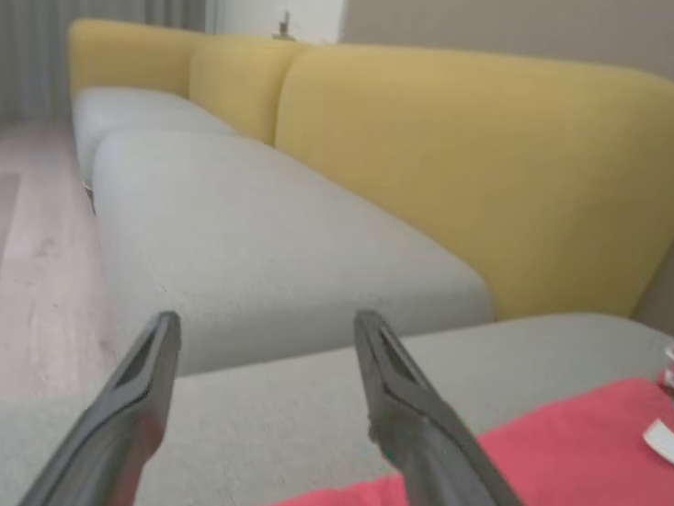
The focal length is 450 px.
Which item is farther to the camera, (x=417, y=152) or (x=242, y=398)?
(x=417, y=152)

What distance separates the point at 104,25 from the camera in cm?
222.3

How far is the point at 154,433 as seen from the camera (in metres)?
0.075

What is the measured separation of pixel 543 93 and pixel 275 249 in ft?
1.653

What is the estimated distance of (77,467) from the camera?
57mm

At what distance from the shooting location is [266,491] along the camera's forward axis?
258 millimetres

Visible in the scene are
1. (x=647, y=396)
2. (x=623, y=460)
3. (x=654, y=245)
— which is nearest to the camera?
(x=623, y=460)

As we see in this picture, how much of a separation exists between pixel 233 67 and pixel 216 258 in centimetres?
148.5

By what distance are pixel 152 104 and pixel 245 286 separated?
161.6 centimetres

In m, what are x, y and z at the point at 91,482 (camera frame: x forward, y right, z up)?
(0.056, -0.034, -0.032)

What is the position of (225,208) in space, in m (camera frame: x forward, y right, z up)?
(0.767, -0.193, 0.078)

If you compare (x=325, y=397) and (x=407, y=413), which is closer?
(x=407, y=413)

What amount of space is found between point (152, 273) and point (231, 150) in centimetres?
72.0

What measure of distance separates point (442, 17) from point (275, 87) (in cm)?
55.5

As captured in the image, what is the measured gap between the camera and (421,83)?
1009 mm

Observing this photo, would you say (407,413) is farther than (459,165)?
No

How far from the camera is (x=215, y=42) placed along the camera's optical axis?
2.134 m

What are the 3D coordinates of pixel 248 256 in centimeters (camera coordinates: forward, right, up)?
(62.5, -12.5, -0.4)

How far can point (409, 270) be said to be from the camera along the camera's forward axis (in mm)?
711

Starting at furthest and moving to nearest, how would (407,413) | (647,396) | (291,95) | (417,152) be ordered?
(291,95) > (417,152) > (647,396) > (407,413)

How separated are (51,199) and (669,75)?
1.836 metres

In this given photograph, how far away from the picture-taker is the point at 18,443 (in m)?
0.257

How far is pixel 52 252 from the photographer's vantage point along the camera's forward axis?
1.231 m
